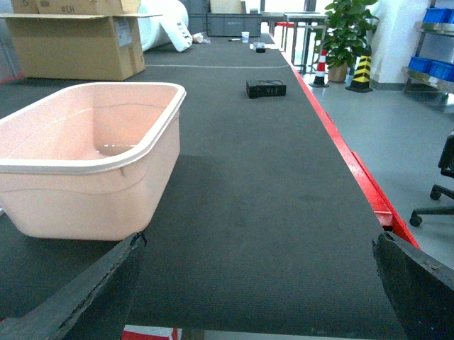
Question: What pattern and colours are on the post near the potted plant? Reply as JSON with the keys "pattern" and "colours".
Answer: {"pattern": "stripes", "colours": ["yellow", "black"]}

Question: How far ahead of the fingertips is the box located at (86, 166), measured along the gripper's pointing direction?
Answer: 17.6 centimeters along the approach axis.

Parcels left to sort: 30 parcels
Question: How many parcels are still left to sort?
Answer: There are 30 parcels left to sort.

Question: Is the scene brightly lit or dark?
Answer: Brightly lit

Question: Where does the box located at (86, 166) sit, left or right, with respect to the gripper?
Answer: That's left.

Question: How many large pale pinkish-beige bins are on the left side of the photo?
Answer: There is one large pale pinkish-beige bin on the left.

